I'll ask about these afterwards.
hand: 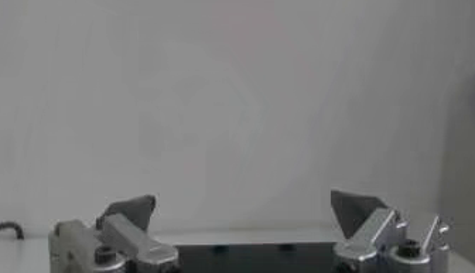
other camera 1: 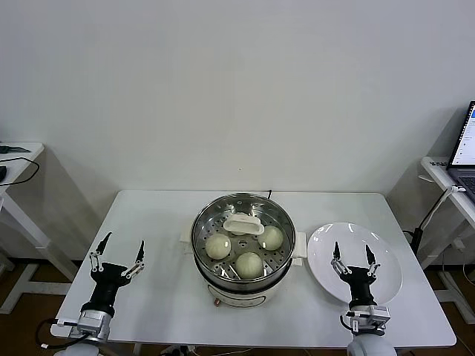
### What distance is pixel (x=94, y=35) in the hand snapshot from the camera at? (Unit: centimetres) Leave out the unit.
55.4

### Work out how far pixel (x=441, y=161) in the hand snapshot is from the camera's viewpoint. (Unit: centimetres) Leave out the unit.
68.1

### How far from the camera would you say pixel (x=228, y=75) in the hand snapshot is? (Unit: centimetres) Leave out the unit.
59.7

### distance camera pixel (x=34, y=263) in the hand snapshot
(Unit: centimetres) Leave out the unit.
48.6

